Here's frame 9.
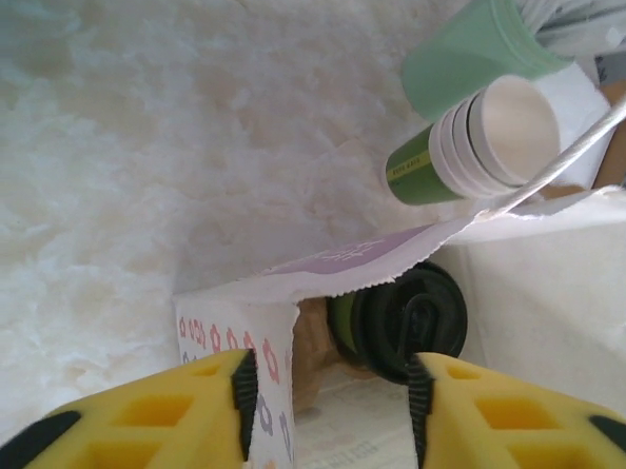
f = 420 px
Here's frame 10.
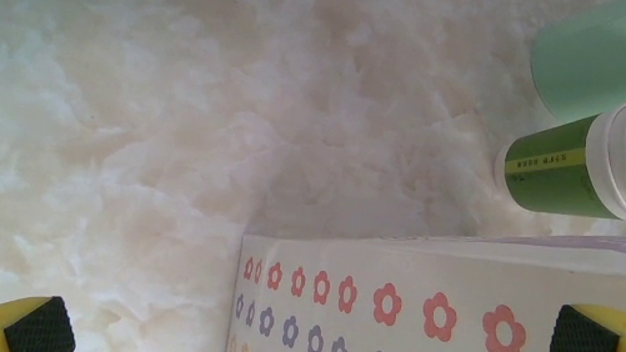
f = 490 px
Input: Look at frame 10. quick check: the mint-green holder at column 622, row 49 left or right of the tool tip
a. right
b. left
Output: a
